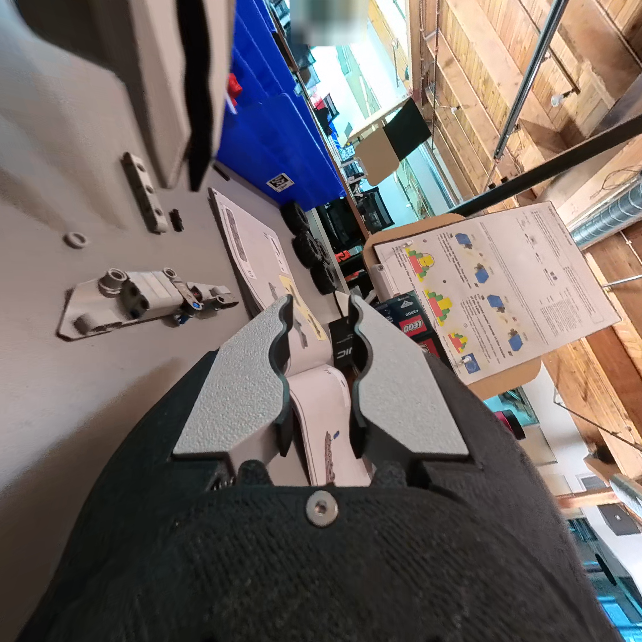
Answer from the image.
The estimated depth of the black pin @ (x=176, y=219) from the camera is 7.7 in.
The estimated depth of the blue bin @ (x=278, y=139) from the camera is 12.0 in.
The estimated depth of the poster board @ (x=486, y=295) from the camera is 19.5 in.
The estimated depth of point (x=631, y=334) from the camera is 147.9 in.
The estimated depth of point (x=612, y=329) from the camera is 165.3 in.
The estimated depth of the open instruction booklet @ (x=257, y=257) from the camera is 11.4 in.
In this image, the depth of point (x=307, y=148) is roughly 13.2 in.
